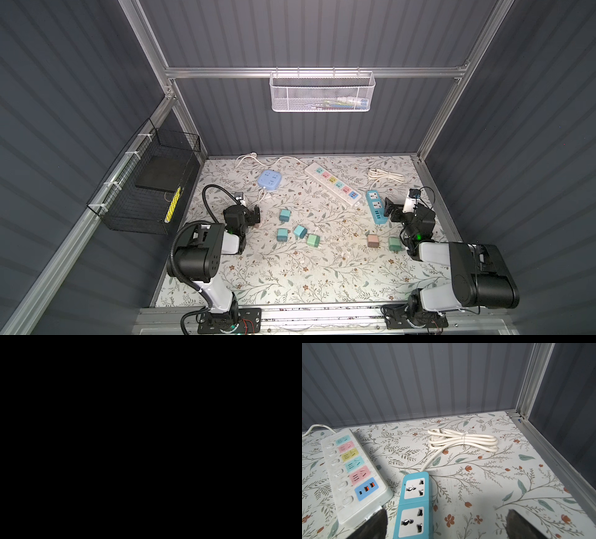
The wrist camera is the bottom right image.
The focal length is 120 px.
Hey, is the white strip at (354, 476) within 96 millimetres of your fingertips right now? Nope
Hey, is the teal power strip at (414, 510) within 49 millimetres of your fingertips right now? Nope
